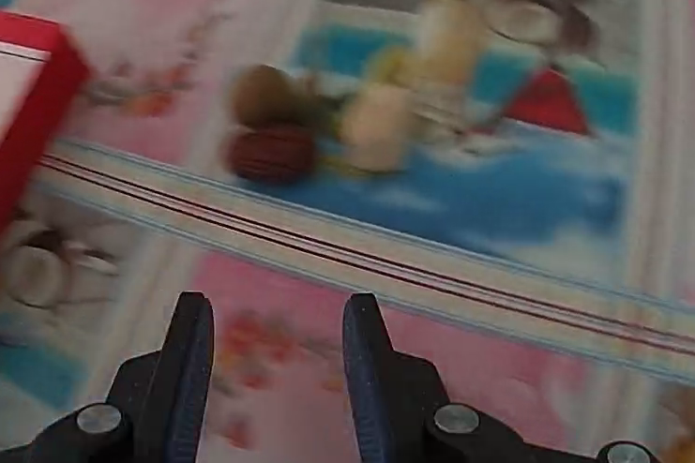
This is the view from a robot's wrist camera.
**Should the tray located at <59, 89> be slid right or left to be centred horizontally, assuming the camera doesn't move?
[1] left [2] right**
[2] right

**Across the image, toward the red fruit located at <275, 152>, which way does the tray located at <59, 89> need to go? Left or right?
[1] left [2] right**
[2] right

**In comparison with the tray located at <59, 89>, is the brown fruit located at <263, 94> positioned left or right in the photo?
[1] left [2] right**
[2] right

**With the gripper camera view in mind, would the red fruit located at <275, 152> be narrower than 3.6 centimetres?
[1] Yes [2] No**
[1] Yes

